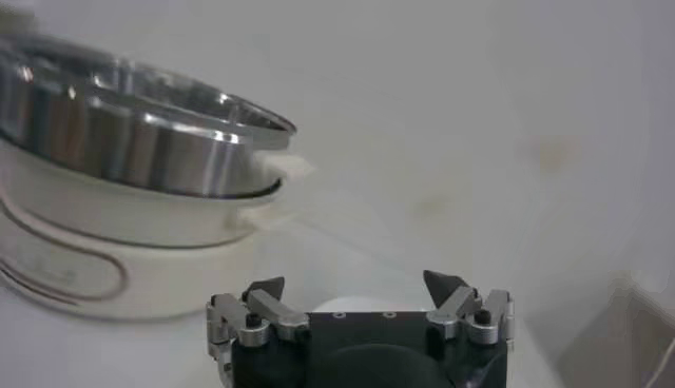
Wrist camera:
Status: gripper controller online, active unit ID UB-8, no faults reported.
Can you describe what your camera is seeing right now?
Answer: Your open gripper is over a white surface, with a round cream appliance holding a shiny metal container on the left and a blurry brownish-grey area at the lower right.
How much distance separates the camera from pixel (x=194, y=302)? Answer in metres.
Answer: 0.351 metres or so.
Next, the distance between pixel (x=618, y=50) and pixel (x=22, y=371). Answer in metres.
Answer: Around 0.893 metres.
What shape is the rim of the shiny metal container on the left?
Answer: Round
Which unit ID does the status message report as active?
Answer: UB-8
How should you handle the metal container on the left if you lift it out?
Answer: Grip it firmly and keep it level
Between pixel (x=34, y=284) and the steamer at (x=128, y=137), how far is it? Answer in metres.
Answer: Looks like 0.173 metres.
